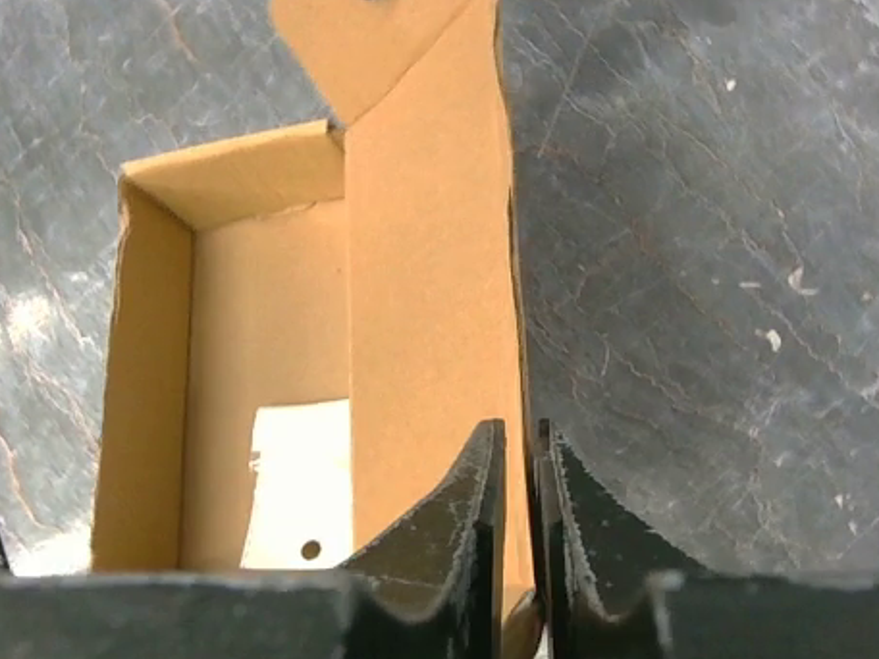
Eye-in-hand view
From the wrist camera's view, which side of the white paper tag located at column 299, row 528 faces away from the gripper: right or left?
Left
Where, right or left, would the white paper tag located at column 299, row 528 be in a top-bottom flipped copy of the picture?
Left
